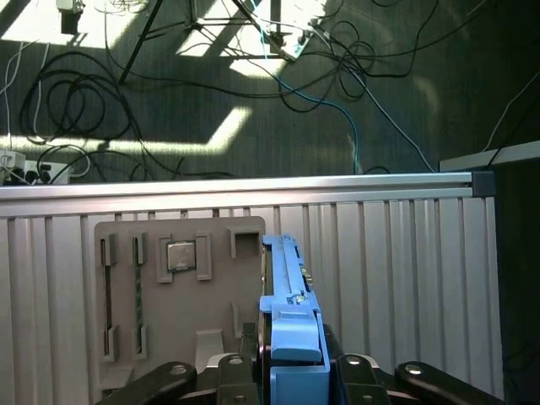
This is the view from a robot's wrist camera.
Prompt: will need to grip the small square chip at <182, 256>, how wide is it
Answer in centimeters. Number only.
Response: 3.3

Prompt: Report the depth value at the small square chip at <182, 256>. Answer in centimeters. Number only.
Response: 40.7

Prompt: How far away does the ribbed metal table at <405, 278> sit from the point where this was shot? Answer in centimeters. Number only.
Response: 47.6

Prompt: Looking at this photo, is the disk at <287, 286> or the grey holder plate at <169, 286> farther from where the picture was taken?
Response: grey holder plate

